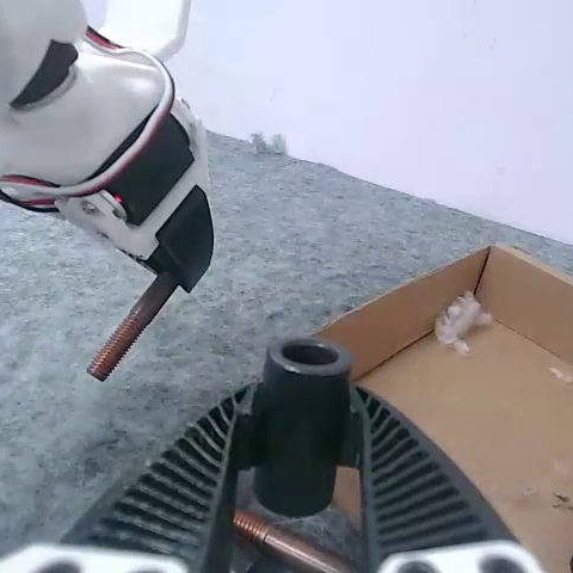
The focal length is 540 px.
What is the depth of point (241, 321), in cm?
26.6
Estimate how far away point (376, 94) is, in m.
0.455
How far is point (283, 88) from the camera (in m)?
0.501
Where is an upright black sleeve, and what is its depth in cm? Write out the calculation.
Position in the image: (297, 447)
Endpoints: (286, 516), (314, 339)
Span in pixels = √((314 - 286)² + (516 - 339)²) = 179 px
True span ≈ 3.9 cm
Depth = focal length × true span / span in pixels = 540 × 3.9 / 179 = 11.8 cm
